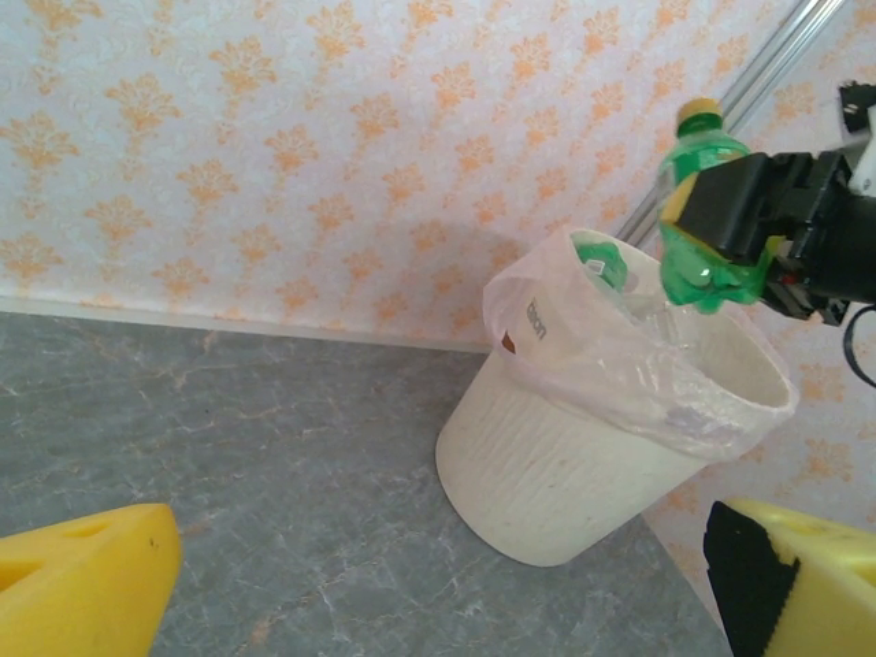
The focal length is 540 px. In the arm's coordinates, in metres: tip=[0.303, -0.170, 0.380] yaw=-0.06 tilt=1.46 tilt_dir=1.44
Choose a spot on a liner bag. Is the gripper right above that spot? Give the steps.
Liner bag: at (657, 390)
Going straight down, the gripper lands: below the image
Offset right in the image ≈ 0.244 m
Offset up in the image ≈ 0.270 m
Image right, in the arm's axes = (cos(yaw), sin(yaw)) = (cos(-0.06), sin(-0.06)) = (0.998, -0.060)
Image up, in the arm's axes = (-sin(yaw), cos(yaw)) = (0.060, 0.998)
Move = offset right · image right + offset up · image up = 0.244 · (0.998, -0.060) + 0.270 · (0.060, 0.998) = (0.260, 0.255) m
New position = tip + move = (0.303, -0.170) + (0.260, 0.255) = (0.563, 0.085) m
Length of the move = √(0.260² + 0.255²) = 0.364 m
Lined up (within 0.02 m)? 0.364 ≥ 0.02, so no
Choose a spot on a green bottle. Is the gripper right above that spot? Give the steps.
Green bottle: at (701, 274)
Going straight down, the gripper lands: below the image
Offset right in the image ≈ 0.200 m
Offset up in the image ≈ 0.268 m
Image right, in the arm's axes = (cos(yaw), sin(yaw)) = (cos(-0.06), sin(-0.06)) = (0.998, -0.060)
Image up, in the arm's axes = (-sin(yaw), cos(yaw)) = (0.060, 0.998)
Move = offset right · image right + offset up · image up = 0.200 · (0.998, -0.060) + 0.268 · (0.060, 0.998) = (0.216, 0.255) m
New position = tip + move = (0.303, -0.170) + (0.216, 0.255) = (0.519, 0.085) m
Length of the move = √(0.216² + 0.255²) = 0.334 m
Lined up (within 0.02 m)? 0.334 ≥ 0.02, so no
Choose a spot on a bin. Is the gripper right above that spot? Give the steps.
Bin: at (548, 467)
Going straight down, the gripper lands: below the image
Offset right in the image ≈ 0.241 m
Offset up in the image ≈ 0.297 m
Image right, in the arm's axes = (cos(yaw), sin(yaw)) = (cos(-0.06), sin(-0.06)) = (0.998, -0.060)
Image up, in the arm's axes = (-sin(yaw), cos(yaw)) = (0.060, 0.998)
Move = offset right · image right + offset up · image up = 0.241 · (0.998, -0.060) + 0.297 · (0.060, 0.998) = (0.258, 0.282) m
New position = tip + move = (0.303, -0.170) + (0.258, 0.282) = (0.561, 0.112) m
Length of the move = √(0.258² + 0.282²) = 0.382 m
Lined up (within 0.02 m)? 0.382 ≥ 0.02, so no
